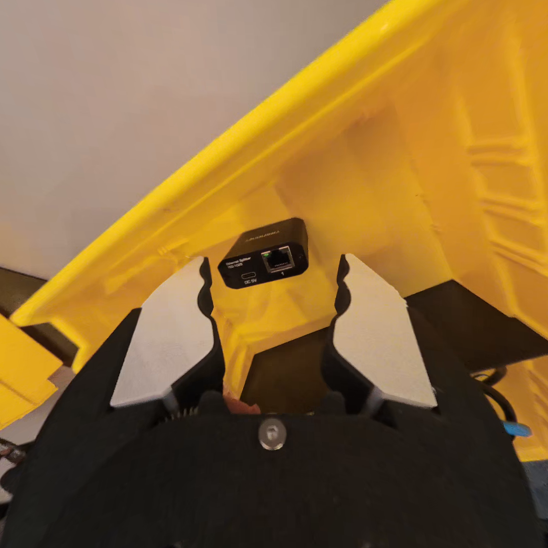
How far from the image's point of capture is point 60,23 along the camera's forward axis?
0.139m

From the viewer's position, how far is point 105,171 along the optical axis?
0.176 meters

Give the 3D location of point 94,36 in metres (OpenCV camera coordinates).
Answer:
(-0.109, -0.144, 0.140)

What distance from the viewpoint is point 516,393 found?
0.551 feet

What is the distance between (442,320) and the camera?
5.82 inches

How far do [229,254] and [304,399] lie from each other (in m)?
0.111

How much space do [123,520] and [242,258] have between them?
0.105m

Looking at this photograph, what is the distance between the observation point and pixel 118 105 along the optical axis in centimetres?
15.4

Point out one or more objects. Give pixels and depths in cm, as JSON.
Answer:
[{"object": "dark divider", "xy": [284, 370], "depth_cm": 19.1}]

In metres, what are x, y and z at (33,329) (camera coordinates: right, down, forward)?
(-0.296, 0.068, 0.282)

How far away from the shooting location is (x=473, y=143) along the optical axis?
0.300ft

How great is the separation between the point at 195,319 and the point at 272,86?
0.474 feet

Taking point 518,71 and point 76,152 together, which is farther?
point 76,152

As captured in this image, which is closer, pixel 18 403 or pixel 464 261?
pixel 464 261

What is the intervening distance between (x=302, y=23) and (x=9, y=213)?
27.4cm

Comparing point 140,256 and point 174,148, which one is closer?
point 140,256

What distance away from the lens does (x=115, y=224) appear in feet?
0.247

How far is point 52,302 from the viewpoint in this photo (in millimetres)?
101
